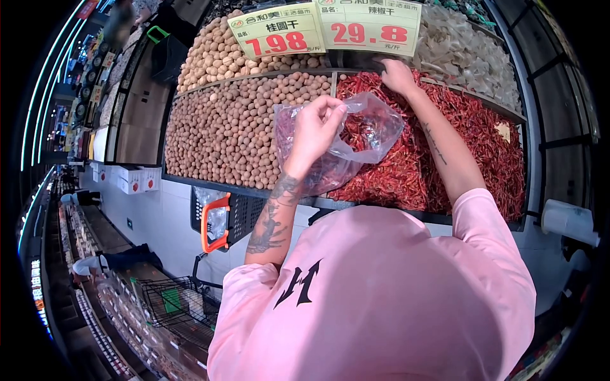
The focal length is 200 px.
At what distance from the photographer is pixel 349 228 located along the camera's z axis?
348 millimetres

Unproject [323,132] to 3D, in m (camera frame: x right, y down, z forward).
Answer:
(0.021, -0.086, 0.299)

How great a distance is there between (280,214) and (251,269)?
0.390ft

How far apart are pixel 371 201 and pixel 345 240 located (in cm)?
25.7

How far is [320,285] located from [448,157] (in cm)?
31.1

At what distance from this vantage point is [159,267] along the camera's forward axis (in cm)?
213.2

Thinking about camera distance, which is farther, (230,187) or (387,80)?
(230,187)

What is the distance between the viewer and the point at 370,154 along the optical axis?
0.382 metres

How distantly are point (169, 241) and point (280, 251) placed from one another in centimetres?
240.9

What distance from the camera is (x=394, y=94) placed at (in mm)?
451

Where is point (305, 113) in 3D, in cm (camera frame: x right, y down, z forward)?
(-0.7, -11.7, 29.1)

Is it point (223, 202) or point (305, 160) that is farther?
point (223, 202)

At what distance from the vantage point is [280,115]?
1.634 ft

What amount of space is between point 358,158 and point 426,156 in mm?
255

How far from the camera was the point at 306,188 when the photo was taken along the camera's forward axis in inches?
19.89

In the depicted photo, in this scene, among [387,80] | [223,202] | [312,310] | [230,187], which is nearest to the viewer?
[312,310]

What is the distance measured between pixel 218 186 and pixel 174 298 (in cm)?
120.6

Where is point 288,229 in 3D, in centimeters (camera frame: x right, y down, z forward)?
(-4.1, 8.1, 36.6)

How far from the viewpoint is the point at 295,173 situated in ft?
1.045

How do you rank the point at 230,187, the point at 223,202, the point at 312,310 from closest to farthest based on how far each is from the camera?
the point at 312,310
the point at 230,187
the point at 223,202

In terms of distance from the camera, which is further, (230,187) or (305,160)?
(230,187)

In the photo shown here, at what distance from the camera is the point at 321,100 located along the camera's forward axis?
11.63 inches

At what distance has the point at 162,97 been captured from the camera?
1.565 m
